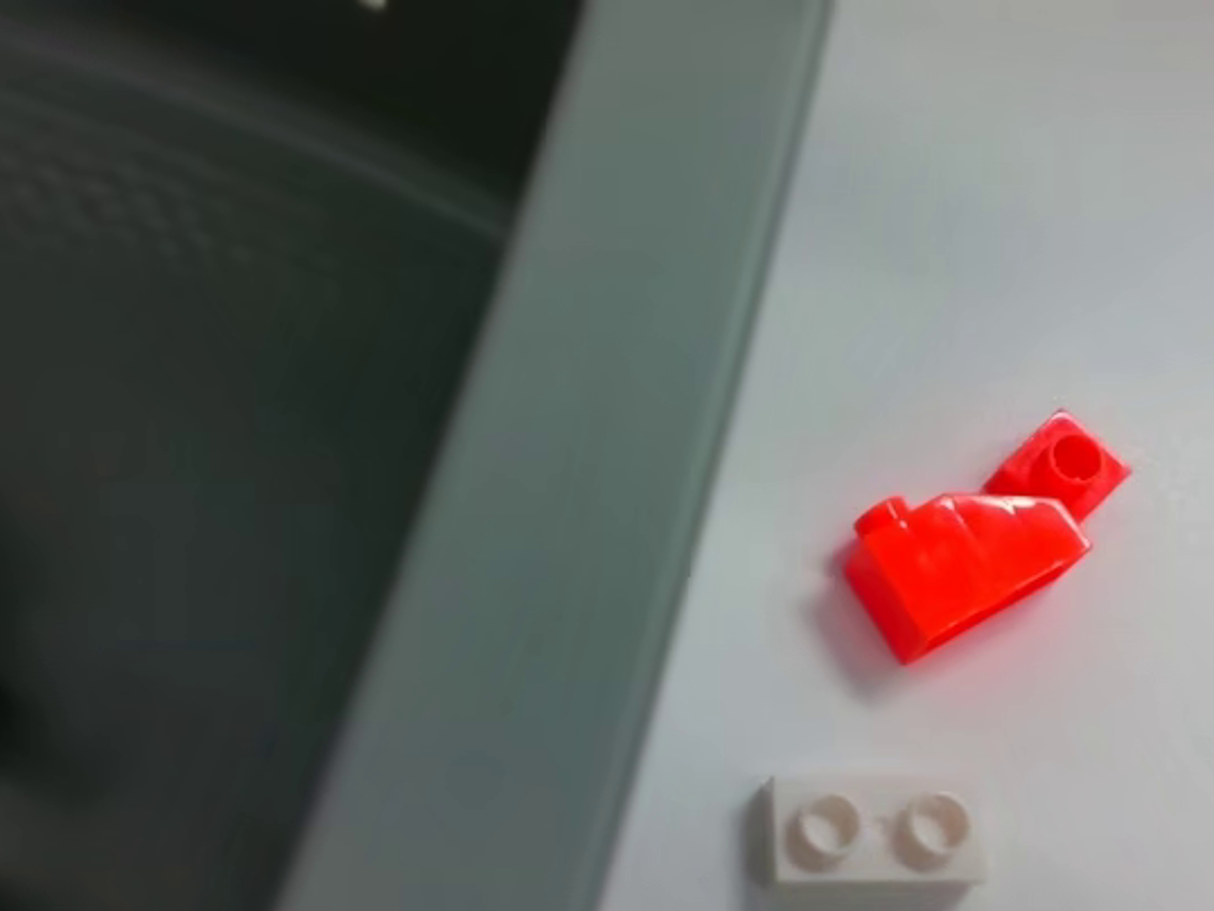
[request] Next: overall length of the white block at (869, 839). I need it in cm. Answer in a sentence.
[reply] Measured end to end, the white block at (869, 839) is approximately 3.1 centimeters.
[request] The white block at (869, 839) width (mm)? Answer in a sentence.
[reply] From the image, the width of the white block at (869, 839) is estimated at 17 millimeters.
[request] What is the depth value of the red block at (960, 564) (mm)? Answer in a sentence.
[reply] Seen from the camera, the red block at (960, 564) lies at a depth of 212 millimeters.
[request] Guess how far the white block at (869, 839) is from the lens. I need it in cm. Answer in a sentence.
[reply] Relative to the camera, the white block at (869, 839) sits at a depth of 20.0 centimeters.
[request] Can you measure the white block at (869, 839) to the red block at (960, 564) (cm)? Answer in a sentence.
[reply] The Euclidean distance from the white block at (869, 839) to the red block at (960, 564) measures 4.5 centimeters.
